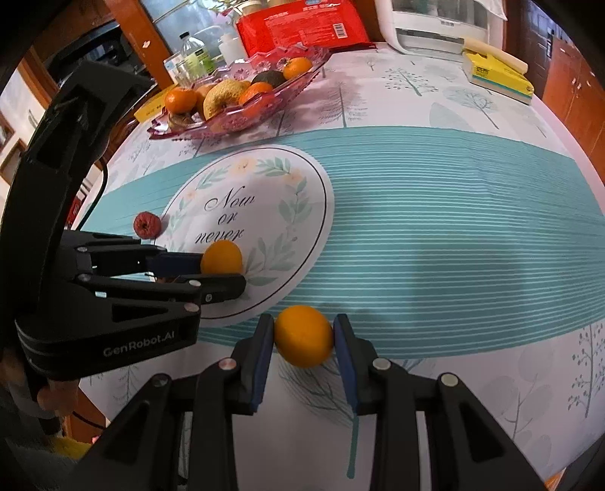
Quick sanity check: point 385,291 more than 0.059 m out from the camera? Yes
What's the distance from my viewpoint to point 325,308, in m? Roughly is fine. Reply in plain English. The depth is 0.15 m.
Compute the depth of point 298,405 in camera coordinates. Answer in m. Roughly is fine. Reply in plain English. 0.13 m from the camera.
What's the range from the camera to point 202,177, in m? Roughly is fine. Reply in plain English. The camera is 0.25 m from point 202,177.
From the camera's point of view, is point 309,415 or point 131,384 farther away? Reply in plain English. Point 131,384 is further.
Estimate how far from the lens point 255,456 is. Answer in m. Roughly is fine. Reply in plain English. 0.11 m.
